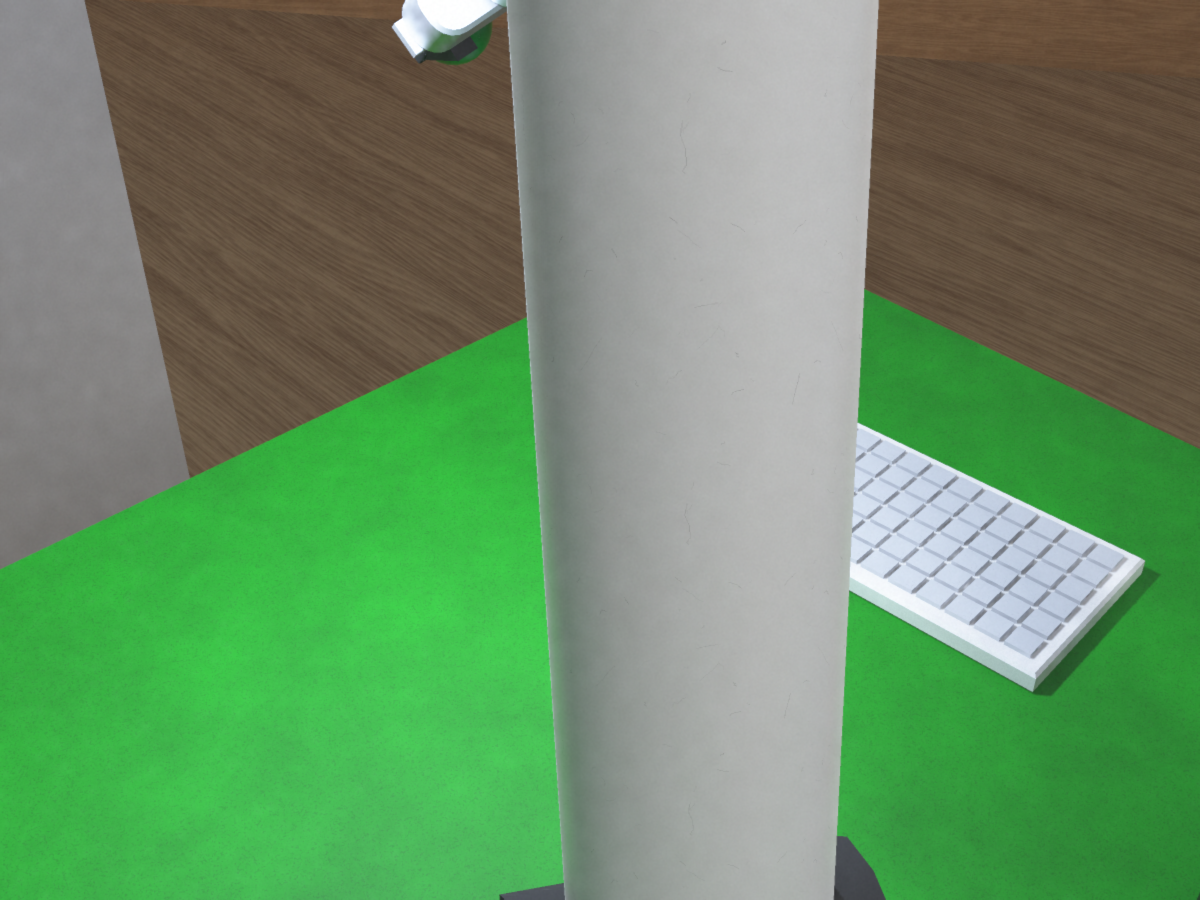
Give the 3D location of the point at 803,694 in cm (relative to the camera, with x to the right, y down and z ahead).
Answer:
(4.9, 5.9, 34.5)

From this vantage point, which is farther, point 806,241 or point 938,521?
point 938,521

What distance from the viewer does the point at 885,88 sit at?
3765 millimetres

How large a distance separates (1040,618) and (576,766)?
509 mm

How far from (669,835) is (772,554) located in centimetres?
8.3

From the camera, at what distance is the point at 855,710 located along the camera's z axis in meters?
0.78

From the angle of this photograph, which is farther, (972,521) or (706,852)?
(972,521)

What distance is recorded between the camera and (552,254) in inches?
11.89

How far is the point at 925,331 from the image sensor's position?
42.42 inches

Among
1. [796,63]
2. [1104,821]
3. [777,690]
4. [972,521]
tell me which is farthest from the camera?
[972,521]

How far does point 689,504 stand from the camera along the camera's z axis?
311 millimetres

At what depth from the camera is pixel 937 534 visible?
0.87 meters

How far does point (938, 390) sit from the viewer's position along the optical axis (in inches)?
40.00

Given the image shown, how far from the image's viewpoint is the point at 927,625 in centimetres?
81.7

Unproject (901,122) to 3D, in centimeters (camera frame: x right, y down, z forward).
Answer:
(75.4, -81.9, 359.8)

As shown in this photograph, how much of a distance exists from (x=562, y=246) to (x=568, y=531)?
70 mm

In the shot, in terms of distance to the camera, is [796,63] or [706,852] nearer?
[796,63]

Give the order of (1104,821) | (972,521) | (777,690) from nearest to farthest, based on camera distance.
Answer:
(777,690), (1104,821), (972,521)

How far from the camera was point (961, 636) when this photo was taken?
803 millimetres

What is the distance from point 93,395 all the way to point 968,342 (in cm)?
136.6

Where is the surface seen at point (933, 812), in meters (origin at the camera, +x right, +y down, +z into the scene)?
(0.167, 0.182, 0.721)

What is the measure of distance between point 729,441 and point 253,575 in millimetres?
610

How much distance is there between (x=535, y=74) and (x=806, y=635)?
143 mm
